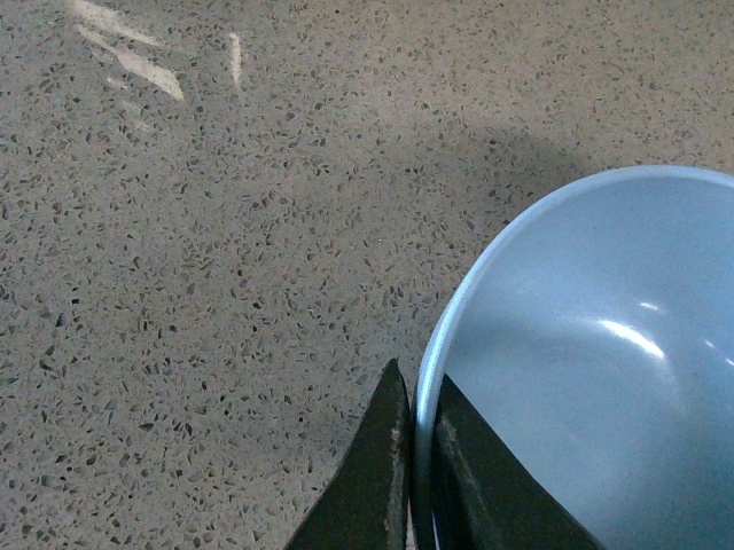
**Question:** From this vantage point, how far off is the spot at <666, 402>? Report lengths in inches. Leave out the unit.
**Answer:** 5.3

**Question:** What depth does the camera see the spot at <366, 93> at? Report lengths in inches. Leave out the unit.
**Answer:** 6.6

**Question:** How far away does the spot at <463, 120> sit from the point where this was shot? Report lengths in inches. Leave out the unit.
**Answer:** 6.7

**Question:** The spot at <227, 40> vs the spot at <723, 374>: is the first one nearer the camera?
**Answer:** Nope

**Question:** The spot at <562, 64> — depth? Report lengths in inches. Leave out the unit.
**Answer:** 7.3

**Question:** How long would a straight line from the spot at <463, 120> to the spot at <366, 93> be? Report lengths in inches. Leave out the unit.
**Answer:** 1.5

